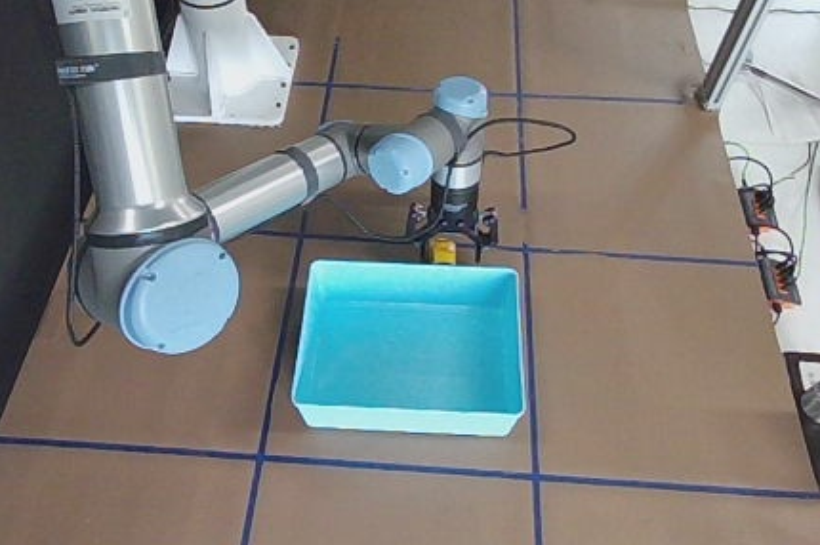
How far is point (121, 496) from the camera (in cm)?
99.1
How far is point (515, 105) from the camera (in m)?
1.448
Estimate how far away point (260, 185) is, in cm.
89.8
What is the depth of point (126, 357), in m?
1.116
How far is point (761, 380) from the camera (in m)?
1.092
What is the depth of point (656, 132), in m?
1.406
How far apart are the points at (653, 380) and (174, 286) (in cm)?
76.8
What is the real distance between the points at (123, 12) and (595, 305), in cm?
85.3
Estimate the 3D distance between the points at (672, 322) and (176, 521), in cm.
81.9
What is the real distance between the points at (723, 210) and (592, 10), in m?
0.615
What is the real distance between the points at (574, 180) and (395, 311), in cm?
44.9
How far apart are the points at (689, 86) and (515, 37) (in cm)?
38.6
